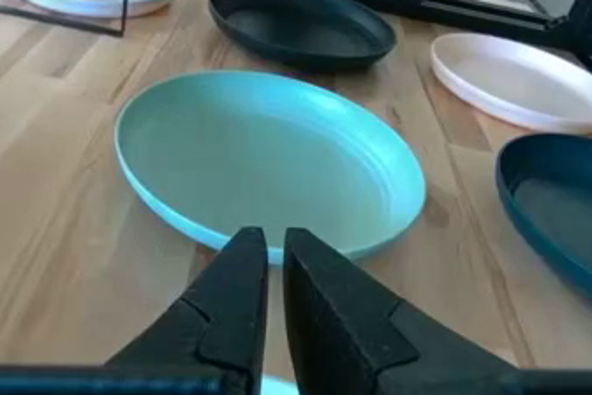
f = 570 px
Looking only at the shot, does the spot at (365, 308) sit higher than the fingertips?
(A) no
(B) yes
A
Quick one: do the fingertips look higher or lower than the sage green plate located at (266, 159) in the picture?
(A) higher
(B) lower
B
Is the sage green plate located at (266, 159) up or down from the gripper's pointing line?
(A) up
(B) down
B
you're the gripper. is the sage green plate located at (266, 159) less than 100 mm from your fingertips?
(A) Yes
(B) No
B
